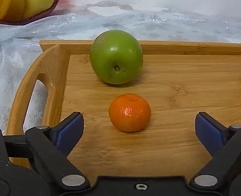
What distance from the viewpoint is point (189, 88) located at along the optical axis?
0.258 meters

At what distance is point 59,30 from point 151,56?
0.167 m

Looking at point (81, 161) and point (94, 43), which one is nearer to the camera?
point (81, 161)

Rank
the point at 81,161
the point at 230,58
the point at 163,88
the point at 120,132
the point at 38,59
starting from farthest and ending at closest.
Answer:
the point at 230,58 → the point at 163,88 → the point at 38,59 → the point at 120,132 → the point at 81,161

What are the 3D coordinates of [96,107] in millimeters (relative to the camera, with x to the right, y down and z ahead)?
(-25, 10, 228)

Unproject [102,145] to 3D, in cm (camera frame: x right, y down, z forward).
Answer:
(-1.6, 4.1, 19.5)

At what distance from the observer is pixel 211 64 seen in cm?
29.6

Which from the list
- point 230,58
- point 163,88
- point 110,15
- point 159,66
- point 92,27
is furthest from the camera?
point 110,15

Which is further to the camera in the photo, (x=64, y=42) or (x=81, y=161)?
(x=64, y=42)

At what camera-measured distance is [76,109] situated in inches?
8.83

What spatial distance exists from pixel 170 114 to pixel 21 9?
33.3 cm

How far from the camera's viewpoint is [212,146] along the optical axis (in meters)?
0.115

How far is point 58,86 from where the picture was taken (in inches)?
9.40

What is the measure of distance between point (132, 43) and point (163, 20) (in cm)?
25.6

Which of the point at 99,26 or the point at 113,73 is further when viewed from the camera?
the point at 99,26

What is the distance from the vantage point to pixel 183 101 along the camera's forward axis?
0.789 feet

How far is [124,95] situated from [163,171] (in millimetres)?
74

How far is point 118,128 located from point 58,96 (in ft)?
0.250

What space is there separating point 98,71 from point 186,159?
0.125 meters

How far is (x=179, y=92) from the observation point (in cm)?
25.2

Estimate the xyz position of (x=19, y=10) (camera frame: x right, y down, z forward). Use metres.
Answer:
(-0.194, -0.156, 0.370)

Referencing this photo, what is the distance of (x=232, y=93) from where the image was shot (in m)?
0.251

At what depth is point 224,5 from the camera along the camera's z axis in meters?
0.593
